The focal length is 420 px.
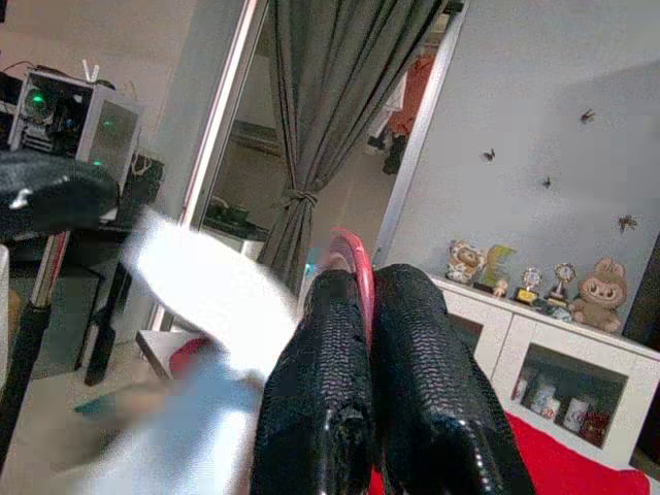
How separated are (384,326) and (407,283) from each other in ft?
0.042

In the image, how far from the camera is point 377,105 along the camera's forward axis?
154.4 centimetres

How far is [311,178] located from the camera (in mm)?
1585

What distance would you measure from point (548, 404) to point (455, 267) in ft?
1.683

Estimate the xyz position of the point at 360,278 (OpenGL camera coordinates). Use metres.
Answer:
(0.006, -0.007, -0.085)

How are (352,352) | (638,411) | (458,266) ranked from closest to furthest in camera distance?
(352,352)
(638,411)
(458,266)

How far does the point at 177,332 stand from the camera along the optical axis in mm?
722

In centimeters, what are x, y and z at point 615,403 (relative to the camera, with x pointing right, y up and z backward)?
(72.8, -41.0, -105.7)

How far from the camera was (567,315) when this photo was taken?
1.126m

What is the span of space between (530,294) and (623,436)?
0.459 meters

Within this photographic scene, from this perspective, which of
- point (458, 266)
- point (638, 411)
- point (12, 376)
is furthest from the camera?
point (458, 266)

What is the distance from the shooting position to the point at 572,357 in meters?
1.093

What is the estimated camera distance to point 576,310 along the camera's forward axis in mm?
1337

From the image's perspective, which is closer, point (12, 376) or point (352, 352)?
point (352, 352)

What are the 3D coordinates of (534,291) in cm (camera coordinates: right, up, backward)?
(68.6, -16.1, -138.7)

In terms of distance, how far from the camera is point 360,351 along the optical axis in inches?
2.49

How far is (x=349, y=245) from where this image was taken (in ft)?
0.312

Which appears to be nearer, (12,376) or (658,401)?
(12,376)

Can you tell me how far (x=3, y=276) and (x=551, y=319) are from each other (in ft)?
4.007

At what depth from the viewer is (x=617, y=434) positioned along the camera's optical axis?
1.039 m

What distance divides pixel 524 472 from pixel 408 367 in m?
0.021

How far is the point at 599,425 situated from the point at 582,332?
0.249 m

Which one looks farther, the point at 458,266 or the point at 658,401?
the point at 458,266
